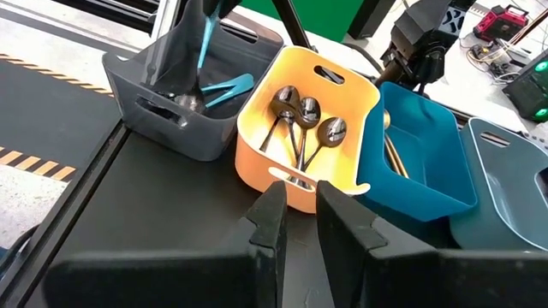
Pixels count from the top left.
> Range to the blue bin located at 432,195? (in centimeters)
31.9
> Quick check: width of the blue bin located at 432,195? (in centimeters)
14.1
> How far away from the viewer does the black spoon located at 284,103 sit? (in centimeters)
38.9
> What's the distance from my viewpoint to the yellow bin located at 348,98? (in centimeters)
40.1
